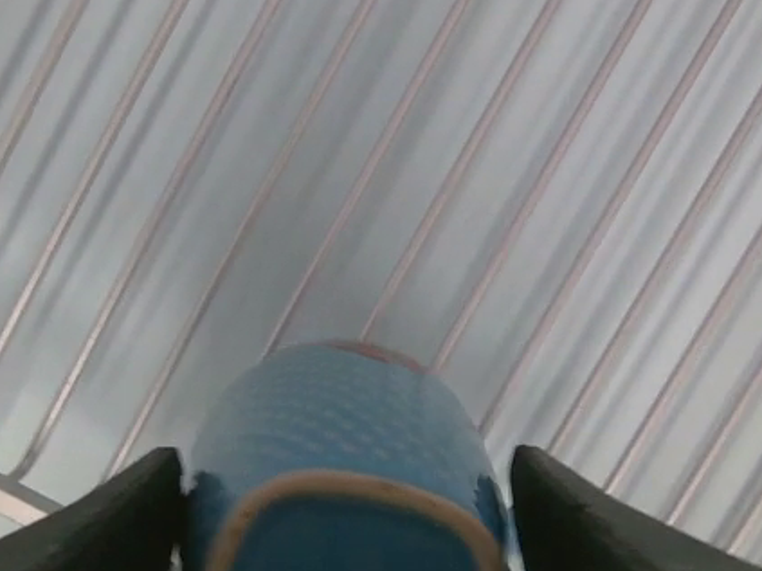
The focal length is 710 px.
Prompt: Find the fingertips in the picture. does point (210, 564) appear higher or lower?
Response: lower

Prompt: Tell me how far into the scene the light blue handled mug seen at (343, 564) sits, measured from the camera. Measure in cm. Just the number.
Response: 11.1

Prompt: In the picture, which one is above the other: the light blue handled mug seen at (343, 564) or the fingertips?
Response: the fingertips

